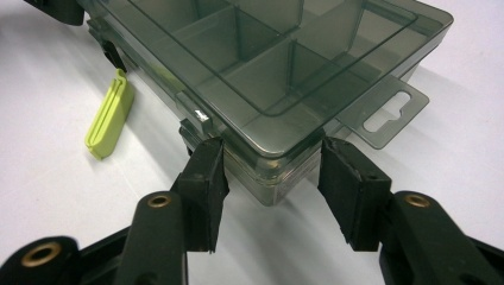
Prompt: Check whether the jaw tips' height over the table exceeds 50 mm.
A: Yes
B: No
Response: B

